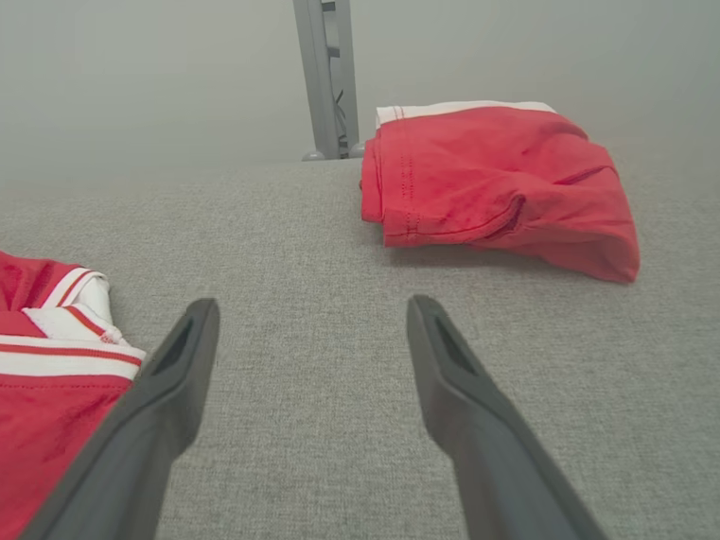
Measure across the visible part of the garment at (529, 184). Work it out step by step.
Real size ≈ 14.0 cm
Edges: (364, 159), (626, 199)
Size in pixels = sqrt((626 - 364)^2 + (199 - 159)^2) = 265 px
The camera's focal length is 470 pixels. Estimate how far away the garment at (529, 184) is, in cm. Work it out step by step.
Depth = focal length * real size / size in pixels = 470 * 14.0 / 265 = 24.8 cm
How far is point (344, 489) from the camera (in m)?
0.171
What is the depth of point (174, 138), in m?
0.708
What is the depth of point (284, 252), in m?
0.289
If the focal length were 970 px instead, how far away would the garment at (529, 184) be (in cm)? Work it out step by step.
Depth = focal length * real size / size in pixels = 970 * 14.0 / 265 = 51.2 cm
